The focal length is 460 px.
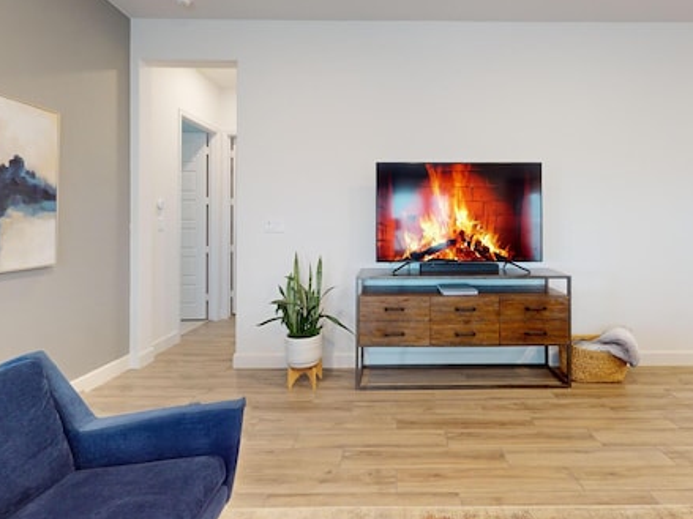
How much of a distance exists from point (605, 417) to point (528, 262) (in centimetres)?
125

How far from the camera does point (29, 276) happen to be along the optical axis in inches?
113

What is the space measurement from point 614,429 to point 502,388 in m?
0.79

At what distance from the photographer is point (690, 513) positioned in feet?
5.36

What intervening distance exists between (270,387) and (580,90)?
322 cm

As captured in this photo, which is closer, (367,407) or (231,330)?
(367,407)

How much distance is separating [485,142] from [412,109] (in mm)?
624

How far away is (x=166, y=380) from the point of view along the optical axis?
3.51 meters

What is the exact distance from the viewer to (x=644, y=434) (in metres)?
2.31

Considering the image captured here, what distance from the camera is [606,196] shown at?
3.43 metres

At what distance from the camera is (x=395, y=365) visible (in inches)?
143

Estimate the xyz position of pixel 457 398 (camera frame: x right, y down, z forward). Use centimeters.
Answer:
(72, 90, 294)

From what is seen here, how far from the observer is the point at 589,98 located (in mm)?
3421

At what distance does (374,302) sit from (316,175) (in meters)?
1.15

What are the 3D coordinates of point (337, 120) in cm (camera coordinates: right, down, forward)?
(-6, -108, 363)

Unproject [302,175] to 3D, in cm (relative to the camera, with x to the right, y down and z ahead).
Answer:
(-33, -65, 367)

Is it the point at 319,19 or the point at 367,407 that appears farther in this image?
the point at 319,19

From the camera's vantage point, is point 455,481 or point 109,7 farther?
point 109,7

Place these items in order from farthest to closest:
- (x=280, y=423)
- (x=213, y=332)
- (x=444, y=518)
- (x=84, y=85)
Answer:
(x=213, y=332), (x=84, y=85), (x=280, y=423), (x=444, y=518)

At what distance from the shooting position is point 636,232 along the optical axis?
342 centimetres

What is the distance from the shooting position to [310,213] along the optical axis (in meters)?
3.68

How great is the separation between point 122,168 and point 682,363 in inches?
181

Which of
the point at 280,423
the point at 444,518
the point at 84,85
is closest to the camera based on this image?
the point at 444,518
